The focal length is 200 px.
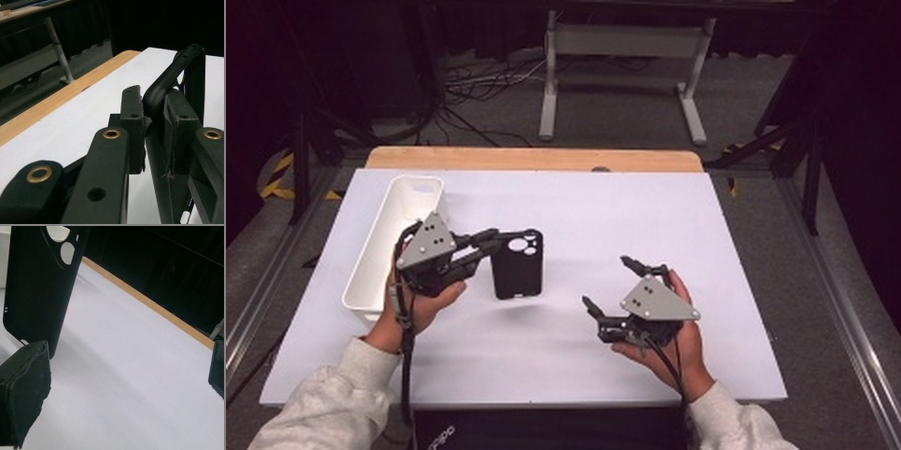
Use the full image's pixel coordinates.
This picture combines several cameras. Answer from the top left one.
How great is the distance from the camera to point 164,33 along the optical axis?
1.336 meters

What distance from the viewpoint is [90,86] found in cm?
53.9

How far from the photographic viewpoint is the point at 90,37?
2513 mm

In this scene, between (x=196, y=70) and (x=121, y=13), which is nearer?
(x=196, y=70)

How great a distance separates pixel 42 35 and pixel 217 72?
77.40 inches

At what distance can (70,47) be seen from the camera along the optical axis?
2391 millimetres

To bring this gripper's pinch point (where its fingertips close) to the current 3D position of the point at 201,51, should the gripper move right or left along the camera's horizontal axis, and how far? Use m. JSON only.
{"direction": "right", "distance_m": 0.035}

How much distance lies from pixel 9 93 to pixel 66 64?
26.56 inches

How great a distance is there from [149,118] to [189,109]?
21mm

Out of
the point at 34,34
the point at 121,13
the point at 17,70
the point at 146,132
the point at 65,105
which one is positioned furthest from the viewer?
the point at 34,34

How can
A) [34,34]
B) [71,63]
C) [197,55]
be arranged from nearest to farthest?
[197,55] → [34,34] → [71,63]

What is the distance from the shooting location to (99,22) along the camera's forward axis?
251.7cm

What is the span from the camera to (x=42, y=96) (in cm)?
192.3

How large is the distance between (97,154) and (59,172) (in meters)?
0.013

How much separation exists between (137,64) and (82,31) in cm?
208.1

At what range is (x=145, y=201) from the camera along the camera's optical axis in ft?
0.809

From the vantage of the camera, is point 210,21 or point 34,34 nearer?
point 210,21

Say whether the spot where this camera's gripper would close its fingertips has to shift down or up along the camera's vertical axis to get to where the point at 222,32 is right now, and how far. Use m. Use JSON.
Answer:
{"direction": "up", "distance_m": 0.424}

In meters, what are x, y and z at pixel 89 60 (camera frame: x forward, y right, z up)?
(2.331, -0.247, 0.573)

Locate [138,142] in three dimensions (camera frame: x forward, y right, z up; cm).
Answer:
(8.6, 1.2, -1.3)

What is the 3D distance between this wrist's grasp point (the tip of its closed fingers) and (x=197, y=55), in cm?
5.3

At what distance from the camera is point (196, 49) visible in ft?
0.405

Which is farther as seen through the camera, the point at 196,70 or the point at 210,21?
the point at 210,21

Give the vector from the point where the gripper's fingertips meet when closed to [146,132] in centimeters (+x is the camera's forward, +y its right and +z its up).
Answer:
(-1.0, -0.6, -0.8)

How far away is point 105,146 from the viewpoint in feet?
0.234

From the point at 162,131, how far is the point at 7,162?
0.332 meters

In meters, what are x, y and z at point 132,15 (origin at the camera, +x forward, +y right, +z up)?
(1.425, 0.152, 0.685)
